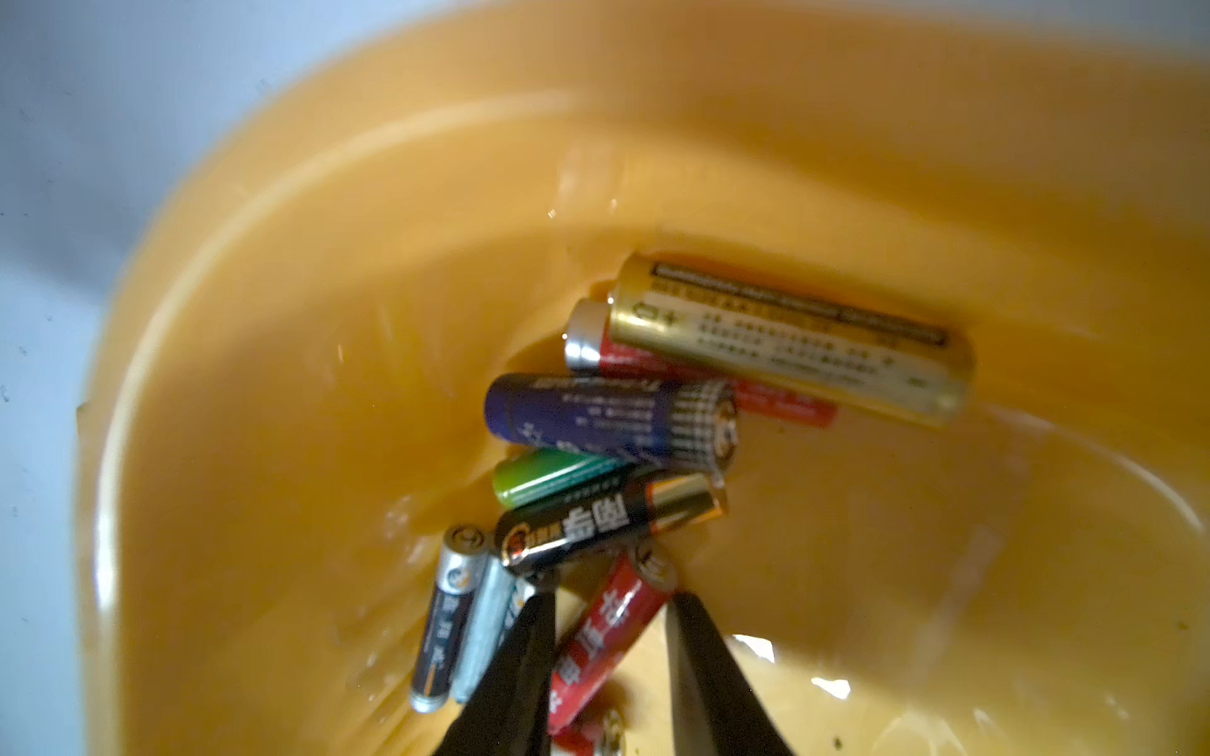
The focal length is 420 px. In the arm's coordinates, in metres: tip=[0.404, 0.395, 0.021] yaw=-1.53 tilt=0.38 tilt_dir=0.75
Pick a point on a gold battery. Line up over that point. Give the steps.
Gold battery: pixel (884, 363)
Going straight down, the gripper lands at: (605, 617)
Gap right in the image ≈ 0.046 m
Gap up in the image ≈ 0.057 m
Image right, in the arm's axes = (cos(yaw), sin(yaw)) = (cos(-1.53), sin(-1.53)) = (0.041, -0.999)
Image up, in the arm's axes = (-sin(yaw), cos(yaw)) = (0.999, 0.041)
Move = gap right * image right + gap up * image up = 0.046 * (0.041, -0.999) + 0.057 * (0.999, 0.041) = (0.059, -0.044) m
New position = tip + move = (0.404, 0.395) + (0.059, -0.044) = (0.463, 0.351) m
Distance to move = sqrt(0.059^2 + (-0.044)^2) = 0.074 m
Lined up before moving (within 0.02 m)? 0.074 >= 0.02, so no
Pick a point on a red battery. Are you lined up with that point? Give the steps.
Red battery: pixel (640, 584)
Going straight down, the gripper lands at: (605, 617)
Gap right in the image ≈ 0.008 m
Gap up in the image ≈ 0.011 m
Image right, in the arm's axes = (cos(yaw), sin(yaw)) = (cos(-1.53), sin(-1.53)) = (0.041, -0.999)
Image up, in the arm's axes = (-sin(yaw), cos(yaw)) = (0.999, 0.041)
Move = gap right * image right + gap up * image up = 0.008 * (0.041, -0.999) + 0.011 * (0.999, 0.041) = (0.011, -0.008) m
New position = tip + move = (0.404, 0.395) + (0.011, -0.008) = (0.415, 0.387) m
Distance to move = sqrt(0.011^2 + (-0.008)^2) = 0.014 m
Lined up (within 0.02 m)? 0.014 < 0.02, so yes
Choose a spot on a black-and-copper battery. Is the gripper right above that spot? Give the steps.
Black-and-copper battery: pixel (464, 547)
Going straight down, the gripper lands at: (605, 617)
Gap right in the image ≈ -0.032 m
Gap up in the image ≈ 0.013 m
Image right, in the arm's axes = (cos(yaw), sin(yaw)) = (cos(-1.53), sin(-1.53)) = (0.041, -0.999)
Image up, in the arm's axes = (-sin(yaw), cos(yaw)) = (0.999, 0.041)
Move = gap right * image right + gap up * image up = -0.032 * (0.041, -0.999) + 0.013 * (0.999, 0.041) = (0.012, 0.033) m
New position = tip + move = (0.404, 0.395) + (0.012, 0.033) = (0.416, 0.428) m
Distance to move = sqrt(0.012^2 + 0.033^2) = 0.035 m
Lined up (within 0.02 m)? 0.035 >= 0.02, so no
